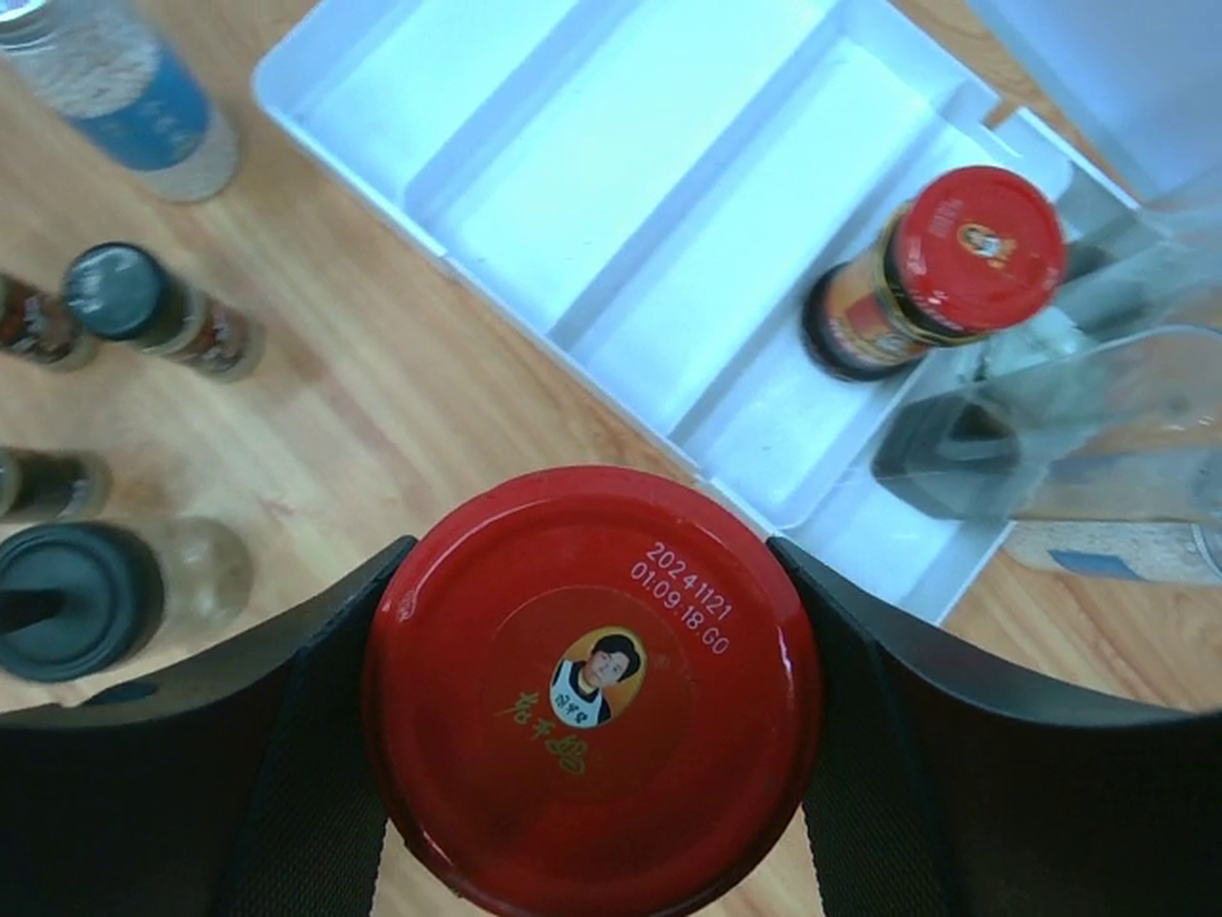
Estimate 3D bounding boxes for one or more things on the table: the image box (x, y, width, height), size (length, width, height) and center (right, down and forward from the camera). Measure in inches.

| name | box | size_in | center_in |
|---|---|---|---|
| spice bottle | [802, 166, 263, 214] | [2.5, 2.4, 5.5] | [5.4, -3.0, 13.9] |
| spice bottle | [63, 243, 200, 139] | [1.6, 1.5, 4.2] | [-7.9, -2.5, 13.5] |

